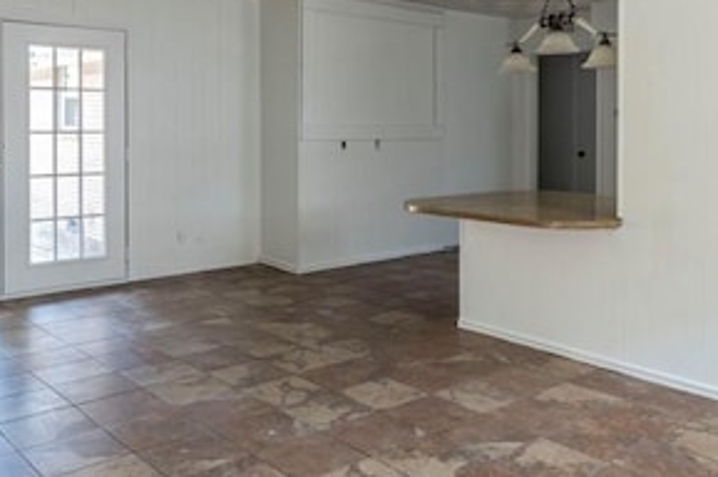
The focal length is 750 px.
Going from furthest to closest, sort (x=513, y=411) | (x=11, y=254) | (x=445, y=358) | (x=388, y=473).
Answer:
(x=11, y=254) > (x=445, y=358) > (x=513, y=411) > (x=388, y=473)

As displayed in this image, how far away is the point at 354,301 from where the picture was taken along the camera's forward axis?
5.55 meters

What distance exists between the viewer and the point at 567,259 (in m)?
4.17

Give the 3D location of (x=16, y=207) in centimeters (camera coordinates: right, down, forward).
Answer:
(-245, -25, 563)

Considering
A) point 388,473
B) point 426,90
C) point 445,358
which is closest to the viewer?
point 388,473

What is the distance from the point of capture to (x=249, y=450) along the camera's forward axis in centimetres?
315

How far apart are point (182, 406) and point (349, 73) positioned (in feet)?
12.3

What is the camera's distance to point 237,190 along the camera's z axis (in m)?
6.75

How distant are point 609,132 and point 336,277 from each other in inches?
101

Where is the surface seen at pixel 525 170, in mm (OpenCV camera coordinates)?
(1821, -757, 8038)

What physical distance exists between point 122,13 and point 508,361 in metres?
3.97

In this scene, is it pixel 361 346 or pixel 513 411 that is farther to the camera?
pixel 361 346

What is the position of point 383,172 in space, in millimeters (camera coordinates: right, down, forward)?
(248, -636, 7023)

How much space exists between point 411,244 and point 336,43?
2126 mm

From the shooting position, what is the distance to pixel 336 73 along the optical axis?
6.47 meters

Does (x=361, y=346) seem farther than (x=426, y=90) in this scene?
No

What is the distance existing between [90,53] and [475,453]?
432cm

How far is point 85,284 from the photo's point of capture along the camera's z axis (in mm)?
6049

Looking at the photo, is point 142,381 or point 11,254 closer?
point 142,381

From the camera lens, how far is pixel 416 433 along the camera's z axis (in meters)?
3.27

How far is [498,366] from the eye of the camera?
13.5ft

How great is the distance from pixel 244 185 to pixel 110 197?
3.92 feet

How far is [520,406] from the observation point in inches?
139
